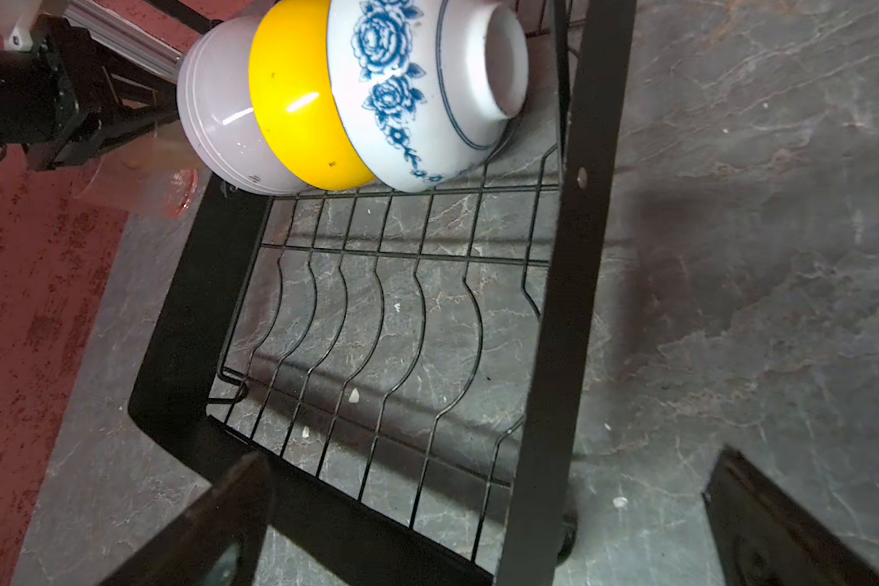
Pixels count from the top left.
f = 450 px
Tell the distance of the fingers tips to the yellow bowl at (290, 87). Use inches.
8.0in.
